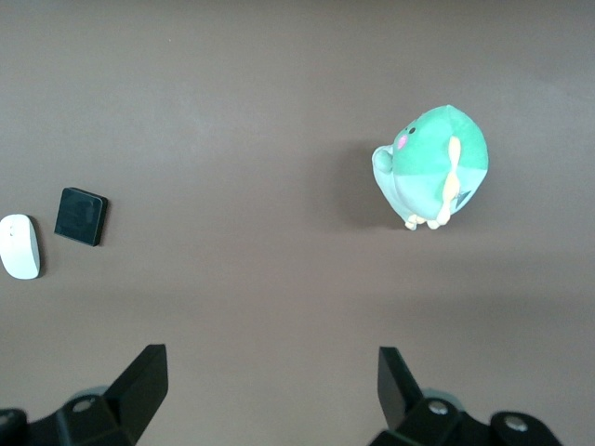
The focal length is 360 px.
Operator: How wide should I open the fingers to get around the plush dinosaur seen at (435, 165)?
A. 2.4 in
B. 4.2 in
Robot: B.
Operator: What is the direct line distance between the mouse seen at (19, 246) and the plush dinosaur seen at (435, 165)?
A. 16.7 in
B. 10.7 in
C. 26.2 in
Robot: C.
Operator: Estimate how far from the lens the plush dinosaur seen at (435, 165) is.
A. 15.0 in
B. 8.2 in
C. 4.5 in
D. 2.5 in
Robot: A.
